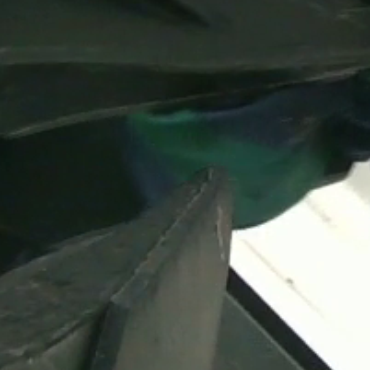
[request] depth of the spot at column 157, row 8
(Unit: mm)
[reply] 154 mm
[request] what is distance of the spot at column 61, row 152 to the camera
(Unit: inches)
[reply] 7.7 in
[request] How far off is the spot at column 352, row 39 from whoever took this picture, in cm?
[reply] 15.6 cm
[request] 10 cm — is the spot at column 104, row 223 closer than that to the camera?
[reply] No
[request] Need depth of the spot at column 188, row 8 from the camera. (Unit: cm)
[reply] 15.1 cm
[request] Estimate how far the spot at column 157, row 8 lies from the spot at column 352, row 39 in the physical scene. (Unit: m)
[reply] 0.039 m
